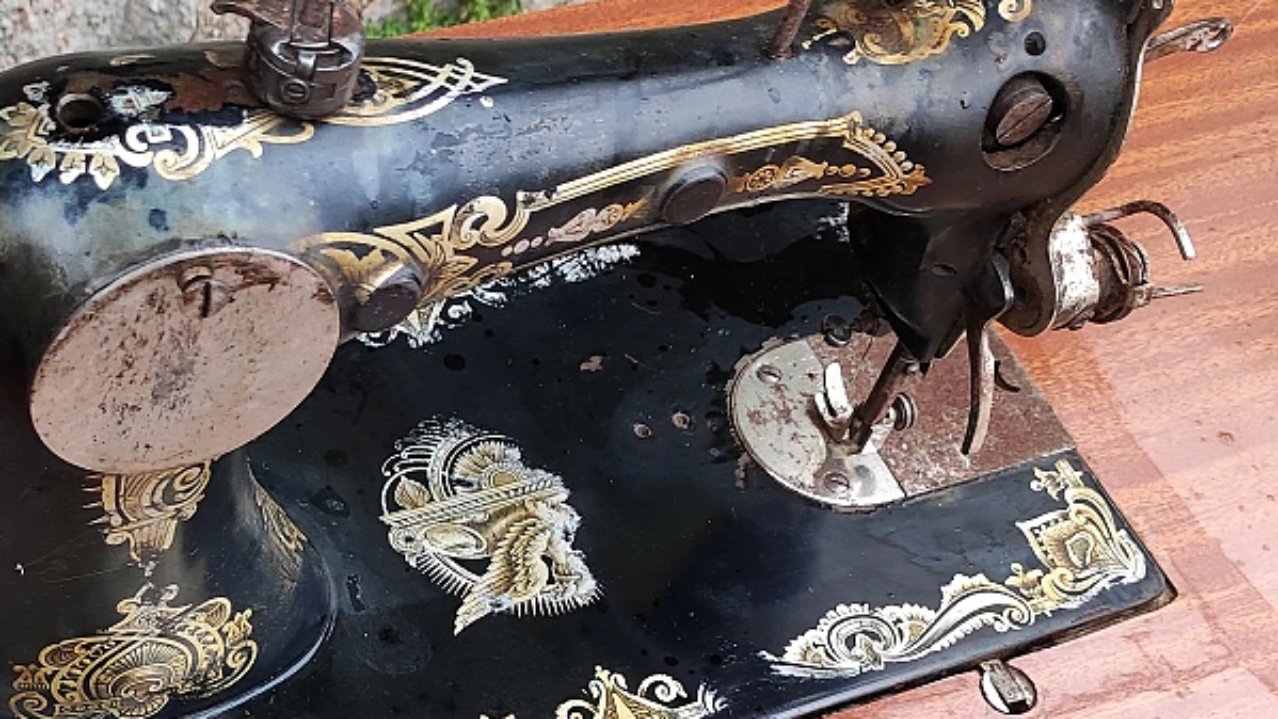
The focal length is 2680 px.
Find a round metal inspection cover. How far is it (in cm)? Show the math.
Pixel: (184, 359)
Edges: (33, 427), (333, 293)
Size in the image = sqrt((333 - 33)**2 + (427 - 293)**2) = 329 px
True size ~ 8.1 cm
Distance from the camera = focal length * true size / size in the image = 2680 * 8.1 / 329 = 66.0 cm
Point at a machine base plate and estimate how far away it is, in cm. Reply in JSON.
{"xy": [549, 592], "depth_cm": 82.2}
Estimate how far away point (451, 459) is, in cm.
83.6
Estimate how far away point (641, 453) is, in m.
0.85
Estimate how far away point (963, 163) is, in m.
0.75
